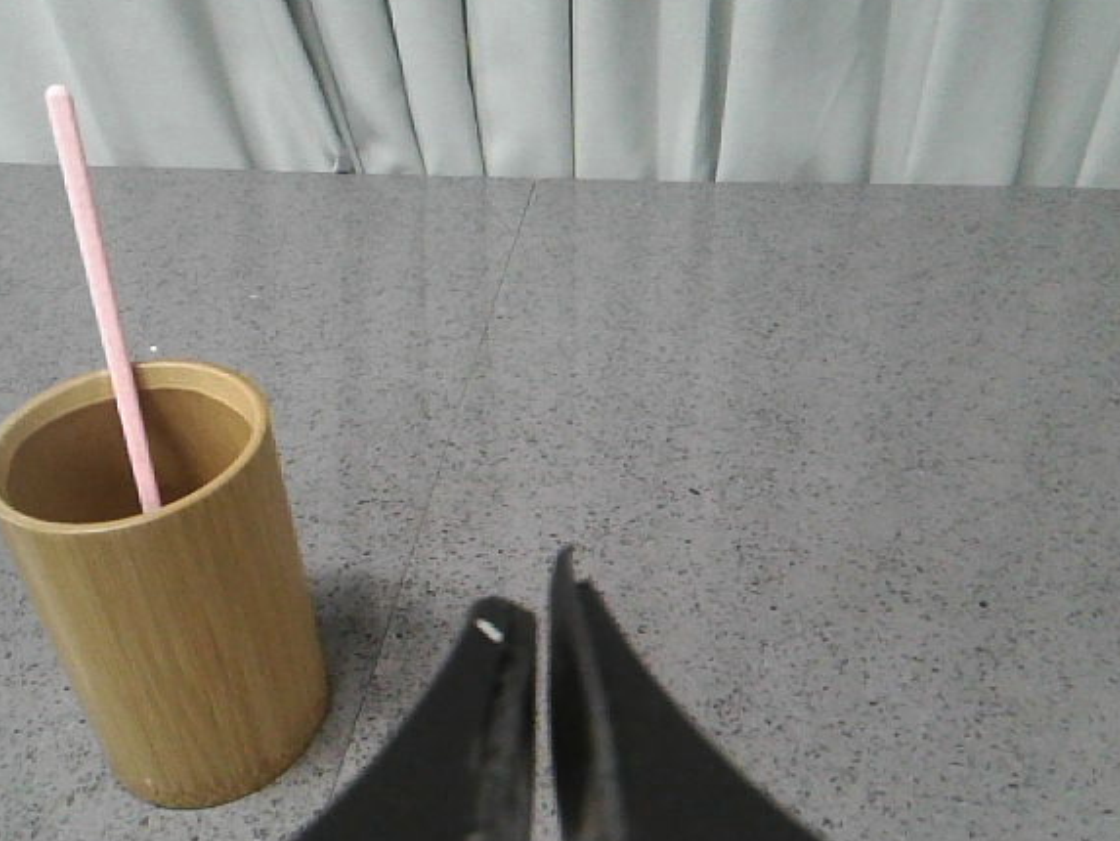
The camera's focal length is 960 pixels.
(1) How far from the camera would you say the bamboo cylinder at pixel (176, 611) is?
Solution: around 27.6 cm
